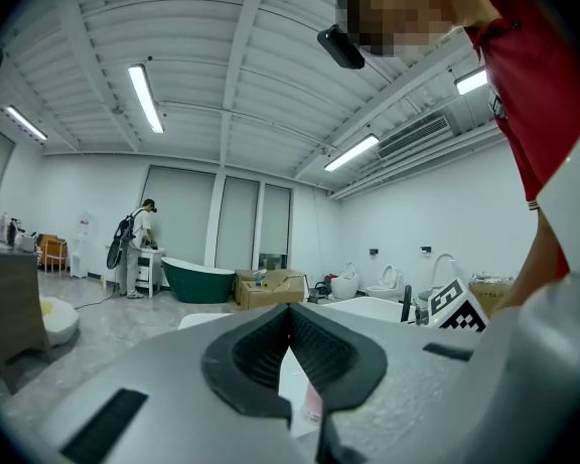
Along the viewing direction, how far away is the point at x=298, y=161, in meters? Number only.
3.32

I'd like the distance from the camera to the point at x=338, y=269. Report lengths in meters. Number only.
4.37

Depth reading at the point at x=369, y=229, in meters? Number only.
3.67

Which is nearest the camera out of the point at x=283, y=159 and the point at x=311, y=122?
point at x=311, y=122

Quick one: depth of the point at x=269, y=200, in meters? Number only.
3.76

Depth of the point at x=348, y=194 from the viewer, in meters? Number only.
4.34

